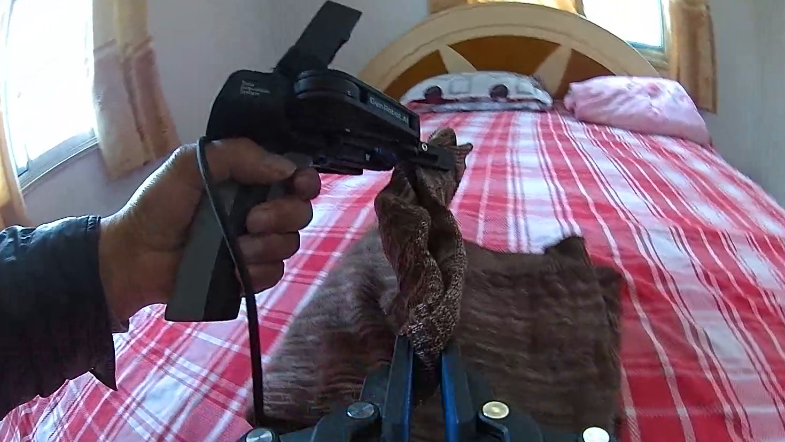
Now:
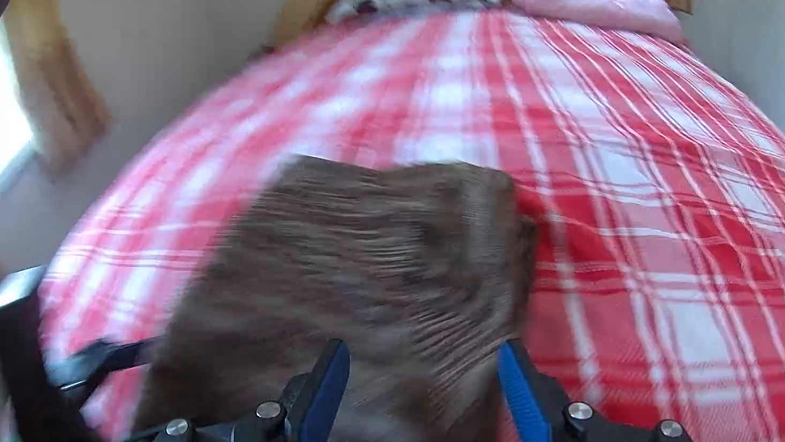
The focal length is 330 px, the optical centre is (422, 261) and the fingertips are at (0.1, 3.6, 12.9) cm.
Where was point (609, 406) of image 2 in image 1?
[680, 378]
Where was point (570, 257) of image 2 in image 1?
[640, 300]
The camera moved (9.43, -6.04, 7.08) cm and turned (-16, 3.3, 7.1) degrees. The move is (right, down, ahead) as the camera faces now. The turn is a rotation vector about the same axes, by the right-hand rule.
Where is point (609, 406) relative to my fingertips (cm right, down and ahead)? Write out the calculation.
In image 1: (680, 378)
Lens distortion: significant, but it mostly cancels in the depth
Without the rotation = (680, 378) rotated by (16, -3.3, -7.1) degrees = (647, 250)
Parallax in y = 250 − 406 = -156 px
Pixels from centre = 250 − 261 = -11 px
Depth = (focal length × move down − pixels from centre × move ahead) ÷ parallax = (330 × (-6.04) − (-11) × 7.08) ÷ (-156) = (-1993.2 − (-77.88)) ÷ (-156) = -1915.32 ÷ (-156) = 12.3 cm
Right of the camera ≈ 8.6 cm
Down from the camera ≈ 6.7 cm
From the fingertips = (right, down, depth) − fingertips = (8.6, 6.7, 12.3) − (0.1, 3.6, 12.9) = (8.5, 3.1, -0.6) cm
Would the fingertips close on that exact spot? no
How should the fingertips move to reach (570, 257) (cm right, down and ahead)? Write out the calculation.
In image 1: (640, 300)
Lens distortion: significant, but it mostly cancels in the depth
Without the rotation = (640, 300) rotated by (16, -3.3, -7.1) degrees = (614, 182)
Parallax in y = 182 − 257 = -75 px
Pixels from centre = 182 − 261 = -79 px
Depth = (focal length × move down − pixels from centre × move ahead) ÷ parallax = (330 × (-6.04) − (-79) × 7.08) ÷ (-75) = (-1993.2 − (-559.32)) ÷ (-75) = -1433.88 ÷ (-75) = 19.1 cm
Right of the camera ≈ 9.2 cm
Down from the camera ≈ -0.3 cm
From the fingertips = (right, down, depth) − fingertips = (9.2, -0.3, 19.1) − (0.1, 3.6, 12.9) = (9.1, -3.9, 6.2) cm
Would the fingertips close on that exact spot? no
